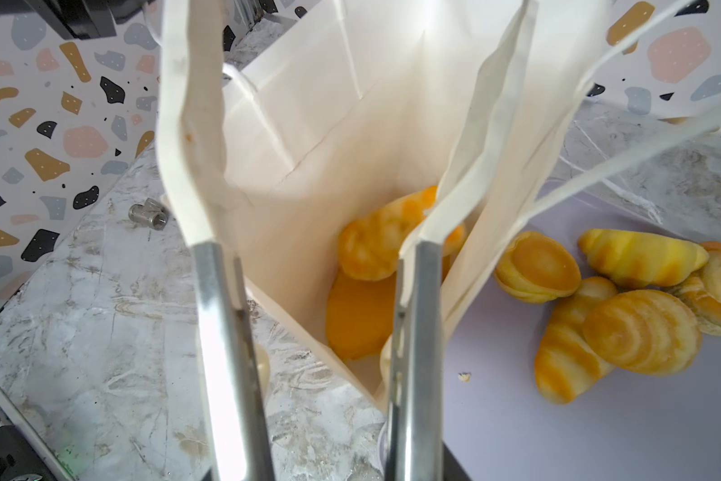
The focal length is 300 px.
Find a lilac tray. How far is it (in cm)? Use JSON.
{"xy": [656, 454], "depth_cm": 27.2}
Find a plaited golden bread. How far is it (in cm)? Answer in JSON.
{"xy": [569, 367], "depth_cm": 28.2}
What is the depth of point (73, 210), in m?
0.53
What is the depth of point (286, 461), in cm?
31.4
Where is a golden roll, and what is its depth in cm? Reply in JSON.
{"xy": [641, 331], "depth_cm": 24.1}
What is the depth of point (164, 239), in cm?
44.4
